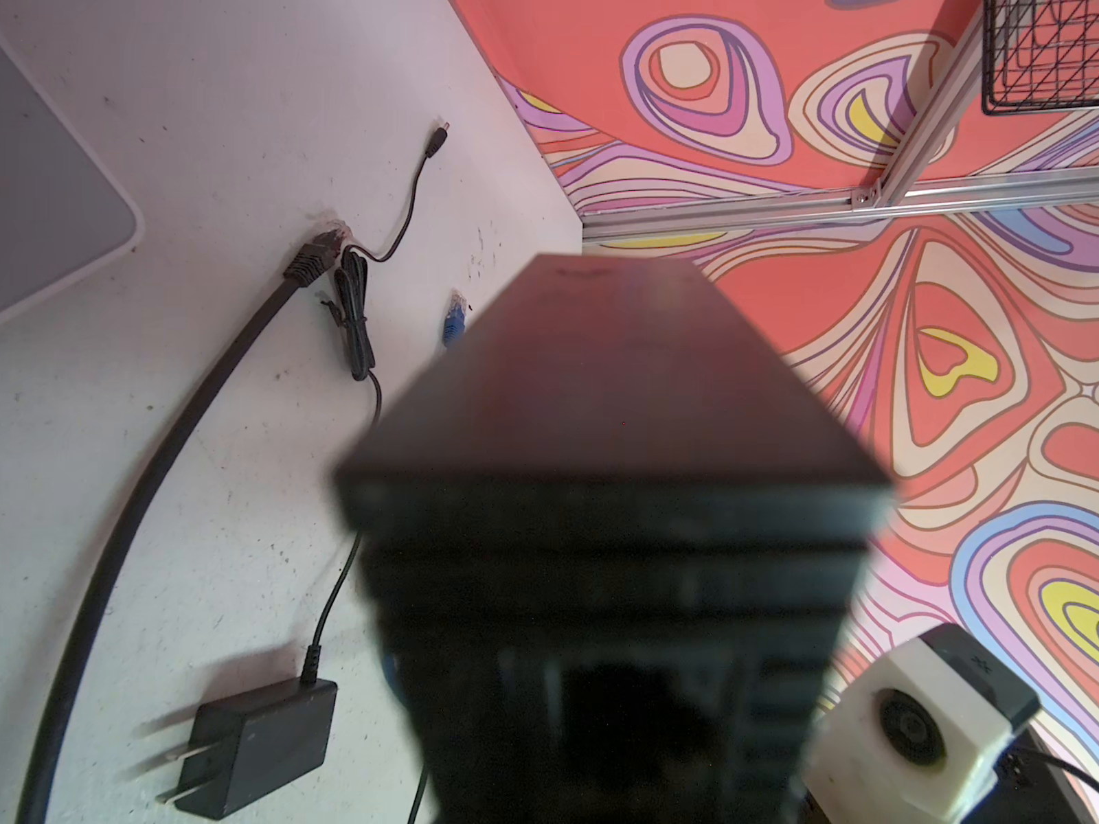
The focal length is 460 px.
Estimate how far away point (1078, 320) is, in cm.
61.1
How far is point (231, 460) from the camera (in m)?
0.204
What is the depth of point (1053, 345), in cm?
61.4
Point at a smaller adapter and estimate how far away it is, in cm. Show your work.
Location: (257, 745)
Opposite edges: (225, 698), (273, 790)
Apparent size = sqrt((273 - 225)^2 + (790 - 698)^2) = 104 px
Physical size: about 4.2 cm
Distance = focal length * physical size / apparent size = 460 * 4.2 / 104 = 18.6 cm
